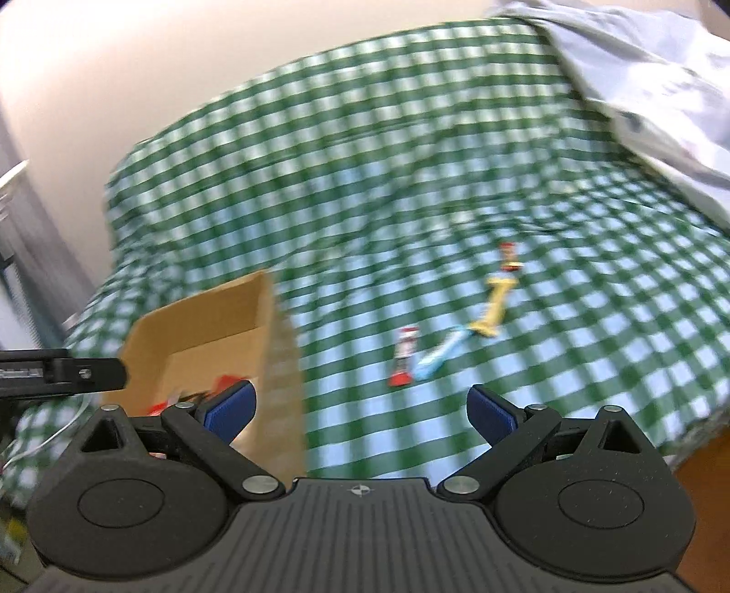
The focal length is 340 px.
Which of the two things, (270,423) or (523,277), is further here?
(523,277)

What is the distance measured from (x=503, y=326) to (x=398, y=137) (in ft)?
1.49

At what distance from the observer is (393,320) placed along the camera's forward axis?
0.53 m

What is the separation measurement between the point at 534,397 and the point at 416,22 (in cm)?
89.6

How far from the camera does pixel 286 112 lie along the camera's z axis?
25.07 inches

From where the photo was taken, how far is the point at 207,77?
2.221 ft

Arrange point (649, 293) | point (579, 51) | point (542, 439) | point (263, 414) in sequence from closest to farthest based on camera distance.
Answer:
point (542, 439) → point (263, 414) → point (649, 293) → point (579, 51)

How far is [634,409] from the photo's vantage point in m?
0.28

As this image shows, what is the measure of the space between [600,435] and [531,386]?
0.33m

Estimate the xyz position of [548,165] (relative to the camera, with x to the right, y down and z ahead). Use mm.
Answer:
(426, -319, 648)

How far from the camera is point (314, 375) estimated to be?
499 millimetres

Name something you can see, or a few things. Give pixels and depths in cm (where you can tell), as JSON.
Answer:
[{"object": "red-and-white bar", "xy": [404, 358], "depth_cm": 46.5}, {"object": "open cardboard box", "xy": [278, 347], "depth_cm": 44.9}, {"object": "gold bar", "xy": [493, 310], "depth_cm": 45.8}, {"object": "light blue bar", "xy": [440, 356], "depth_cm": 44.7}, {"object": "grey-white duvet", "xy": [648, 78]}, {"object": "small red sweet", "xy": [509, 258], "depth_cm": 54.5}]

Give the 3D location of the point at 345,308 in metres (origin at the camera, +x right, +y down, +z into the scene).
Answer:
(-0.027, 0.005, 0.592)

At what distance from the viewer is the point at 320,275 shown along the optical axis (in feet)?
2.24

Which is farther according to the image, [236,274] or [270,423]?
[236,274]

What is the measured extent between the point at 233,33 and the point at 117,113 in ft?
1.31

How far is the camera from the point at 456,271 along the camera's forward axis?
571 mm

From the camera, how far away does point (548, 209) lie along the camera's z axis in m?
0.62
